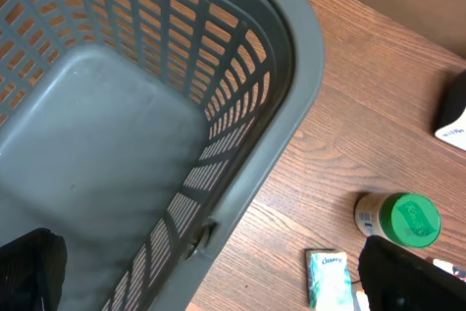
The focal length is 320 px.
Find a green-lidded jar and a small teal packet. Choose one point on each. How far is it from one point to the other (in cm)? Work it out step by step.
Green-lidded jar: at (396, 216), depth: about 38.3 cm
Small teal packet: at (327, 263), depth: about 42.0 cm
Offset across the image: about 10.1 cm
Depth offset = 42.0 - 38.3 = 3.7 cm
Straight-line distance = sqrt(offset across the image^2 + depth offset^2) = sqrt(10.1^2 + 3.7^2) = 10.8 cm
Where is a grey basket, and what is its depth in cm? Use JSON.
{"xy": [108, 77], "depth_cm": 43.6}
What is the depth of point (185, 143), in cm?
42.9
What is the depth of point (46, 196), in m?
0.403
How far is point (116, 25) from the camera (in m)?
0.357
